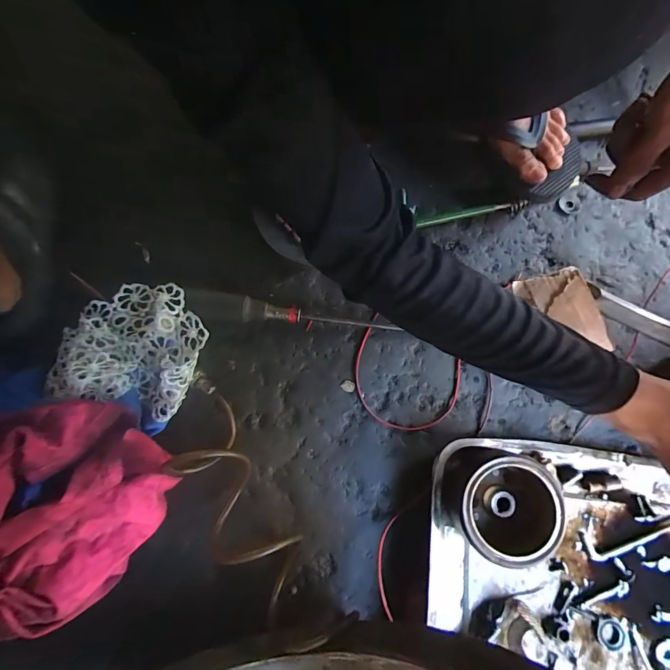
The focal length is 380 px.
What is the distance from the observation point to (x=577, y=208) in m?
0.51

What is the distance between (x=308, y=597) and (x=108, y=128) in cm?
75.0

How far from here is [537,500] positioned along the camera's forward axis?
416mm

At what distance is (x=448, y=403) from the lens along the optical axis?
1.502 feet

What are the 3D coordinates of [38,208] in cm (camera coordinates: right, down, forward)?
(-35.7, -15.2, 45.1)

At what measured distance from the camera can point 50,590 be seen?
35.1 centimetres

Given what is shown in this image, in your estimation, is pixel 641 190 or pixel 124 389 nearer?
pixel 641 190

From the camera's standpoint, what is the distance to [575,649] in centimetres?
40.6

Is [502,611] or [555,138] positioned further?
[555,138]

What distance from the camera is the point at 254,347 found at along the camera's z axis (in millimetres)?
467

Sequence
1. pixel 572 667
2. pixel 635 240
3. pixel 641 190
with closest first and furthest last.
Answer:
pixel 641 190 < pixel 572 667 < pixel 635 240

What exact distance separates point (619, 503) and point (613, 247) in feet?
1.05

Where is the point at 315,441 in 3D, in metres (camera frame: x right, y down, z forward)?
(-0.023, 0.126, 0.446)

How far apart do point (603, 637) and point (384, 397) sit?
0.35 meters

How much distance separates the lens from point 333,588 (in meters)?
0.42

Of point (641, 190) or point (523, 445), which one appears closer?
point (641, 190)

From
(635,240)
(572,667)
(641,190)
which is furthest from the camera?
(635,240)

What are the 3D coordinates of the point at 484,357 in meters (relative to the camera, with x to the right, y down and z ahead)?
(0.112, 0.017, 0.282)

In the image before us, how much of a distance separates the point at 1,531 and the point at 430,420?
1.440ft

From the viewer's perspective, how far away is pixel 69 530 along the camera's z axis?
35.5cm

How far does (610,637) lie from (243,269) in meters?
0.59

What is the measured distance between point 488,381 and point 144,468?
0.40m

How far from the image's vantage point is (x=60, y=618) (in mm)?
352
